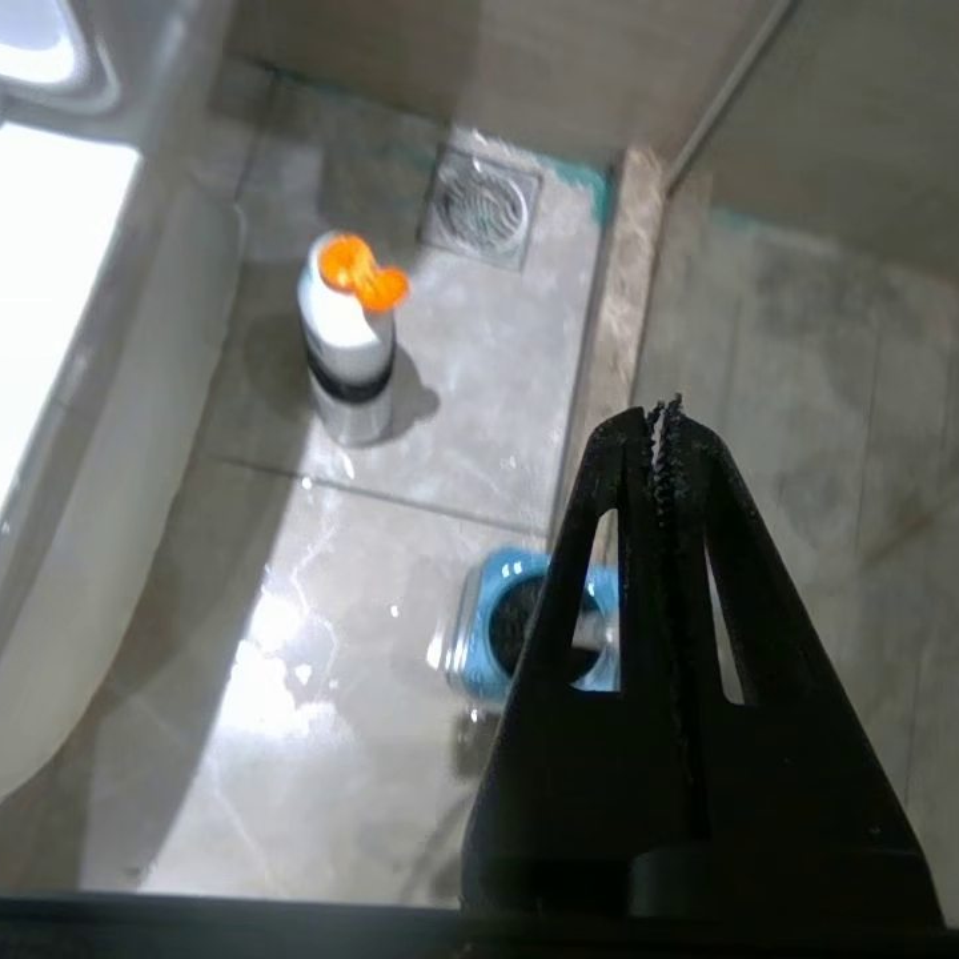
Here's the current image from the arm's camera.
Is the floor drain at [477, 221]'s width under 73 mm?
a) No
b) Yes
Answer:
a
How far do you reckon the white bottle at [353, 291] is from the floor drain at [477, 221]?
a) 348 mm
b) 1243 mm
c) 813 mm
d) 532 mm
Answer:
a
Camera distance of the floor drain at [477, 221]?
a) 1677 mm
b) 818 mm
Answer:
b
